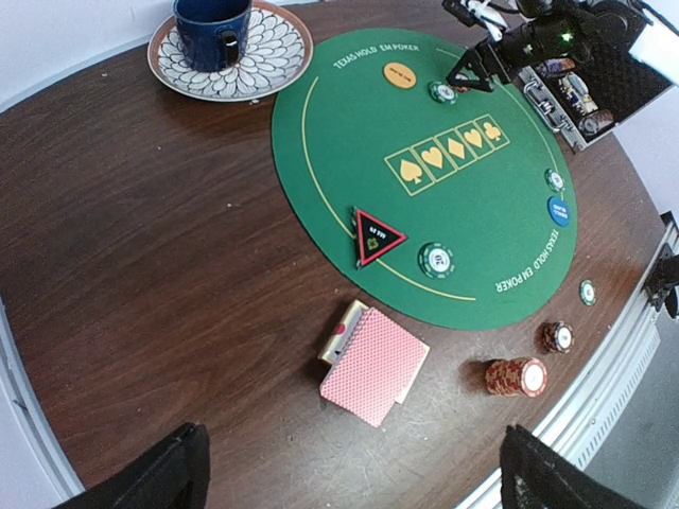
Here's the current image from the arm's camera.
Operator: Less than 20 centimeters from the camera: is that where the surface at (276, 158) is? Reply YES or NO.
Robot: NO
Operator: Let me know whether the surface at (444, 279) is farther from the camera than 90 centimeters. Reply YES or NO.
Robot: NO
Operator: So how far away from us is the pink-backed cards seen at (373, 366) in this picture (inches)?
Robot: Roughly 12.2 inches from the viewpoint.
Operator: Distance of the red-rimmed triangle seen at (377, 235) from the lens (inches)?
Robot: The depth is 14.6 inches.
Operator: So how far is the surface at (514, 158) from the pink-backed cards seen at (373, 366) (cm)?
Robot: Straight line: 38.2 centimeters.
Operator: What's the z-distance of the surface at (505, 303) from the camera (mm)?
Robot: Its depth is about 408 millimeters.
